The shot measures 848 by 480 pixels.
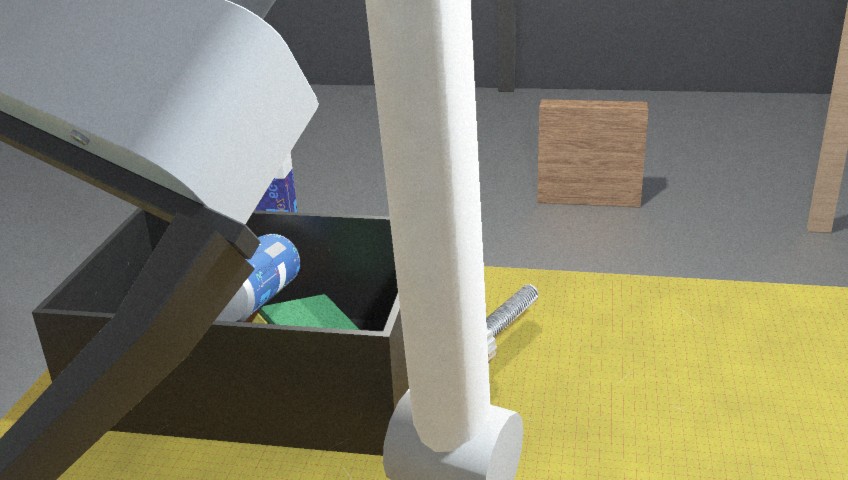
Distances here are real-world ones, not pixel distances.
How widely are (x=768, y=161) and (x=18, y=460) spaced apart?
3.498 metres

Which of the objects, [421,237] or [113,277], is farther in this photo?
[113,277]

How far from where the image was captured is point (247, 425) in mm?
757

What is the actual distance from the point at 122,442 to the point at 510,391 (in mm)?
342

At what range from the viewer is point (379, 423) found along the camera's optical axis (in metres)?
0.730

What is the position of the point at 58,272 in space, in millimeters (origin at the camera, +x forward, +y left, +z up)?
(2855, 1158, -103)

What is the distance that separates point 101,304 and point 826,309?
710 millimetres

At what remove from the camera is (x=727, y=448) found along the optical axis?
2.421 ft

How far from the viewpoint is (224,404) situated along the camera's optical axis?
29.52 inches

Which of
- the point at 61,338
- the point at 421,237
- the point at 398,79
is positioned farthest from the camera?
the point at 61,338

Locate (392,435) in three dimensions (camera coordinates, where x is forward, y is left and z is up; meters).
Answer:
(0.594, 0.021, -0.129)

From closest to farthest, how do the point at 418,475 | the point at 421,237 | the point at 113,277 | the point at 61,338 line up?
the point at 421,237 < the point at 418,475 < the point at 61,338 < the point at 113,277

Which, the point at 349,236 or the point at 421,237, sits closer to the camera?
the point at 421,237

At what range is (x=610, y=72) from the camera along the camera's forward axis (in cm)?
413.7

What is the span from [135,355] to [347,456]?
0.558 metres

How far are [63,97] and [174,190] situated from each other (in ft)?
0.114

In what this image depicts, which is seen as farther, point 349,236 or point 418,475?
point 349,236

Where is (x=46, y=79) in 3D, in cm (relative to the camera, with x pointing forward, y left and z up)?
(22.5, 9.4, 4.0)

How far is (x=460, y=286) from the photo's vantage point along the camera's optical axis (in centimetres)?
51.0

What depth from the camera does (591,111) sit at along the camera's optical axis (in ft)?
9.727

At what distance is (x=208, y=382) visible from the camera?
74.1 cm

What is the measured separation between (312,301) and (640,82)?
3546mm

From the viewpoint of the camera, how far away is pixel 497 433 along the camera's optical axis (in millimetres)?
573
